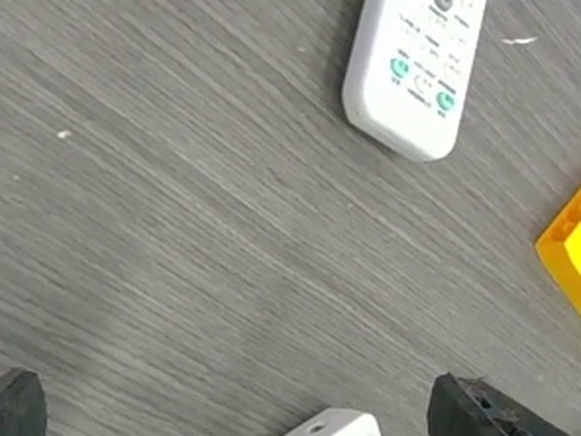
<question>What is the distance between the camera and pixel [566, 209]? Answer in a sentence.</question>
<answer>Pixel [566, 209] is at a depth of 387 millimetres.</answer>
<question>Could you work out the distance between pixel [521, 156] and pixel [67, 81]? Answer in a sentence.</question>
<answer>A straight line from pixel [521, 156] to pixel [67, 81] would be 210 millimetres long.</answer>
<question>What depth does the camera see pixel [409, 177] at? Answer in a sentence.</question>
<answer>Pixel [409, 177] has a depth from the camera of 324 millimetres.</answer>
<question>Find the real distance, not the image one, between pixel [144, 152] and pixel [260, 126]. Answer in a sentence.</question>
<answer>The distance of pixel [144, 152] from pixel [260, 126] is about 45 millimetres.</answer>
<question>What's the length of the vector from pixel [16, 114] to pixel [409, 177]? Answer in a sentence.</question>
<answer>Taking depth into account, pixel [16, 114] and pixel [409, 177] are 154 millimetres apart.</answer>
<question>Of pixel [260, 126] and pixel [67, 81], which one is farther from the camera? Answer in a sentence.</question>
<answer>Seen from the camera, of pixel [67, 81] and pixel [260, 126] the further one is pixel [260, 126].</answer>
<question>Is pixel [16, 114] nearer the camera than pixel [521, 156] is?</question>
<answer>Yep</answer>
